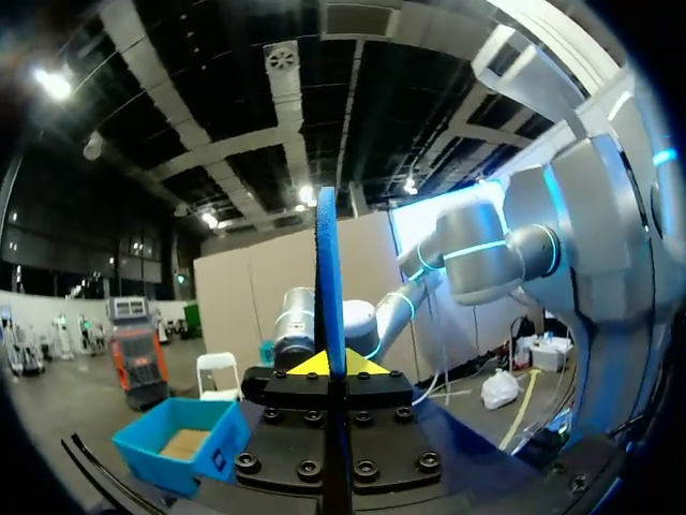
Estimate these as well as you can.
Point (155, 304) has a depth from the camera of 6.03m.
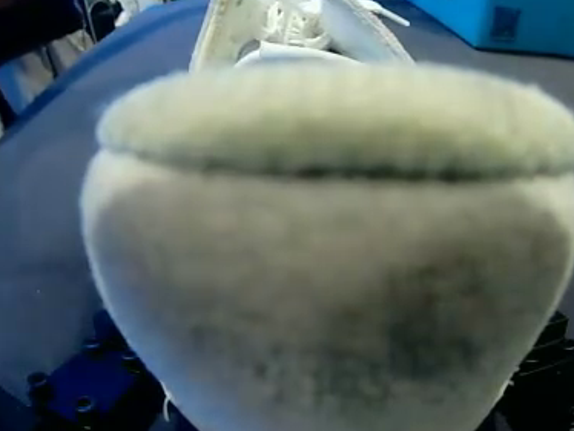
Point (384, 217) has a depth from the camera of 0.04m.
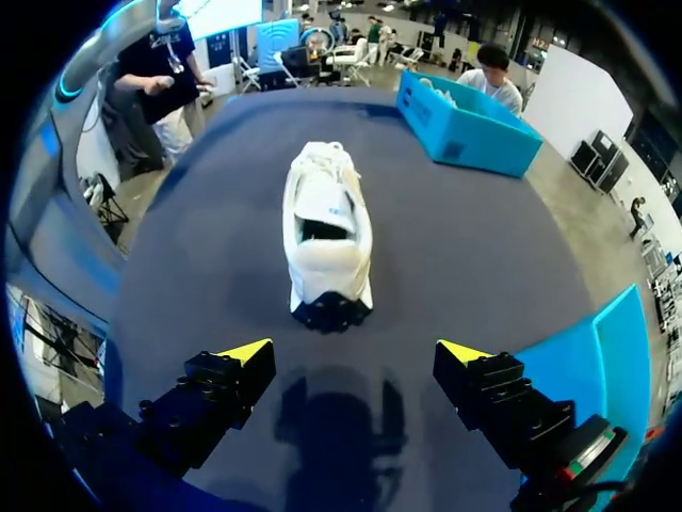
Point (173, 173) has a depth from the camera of 0.38m.
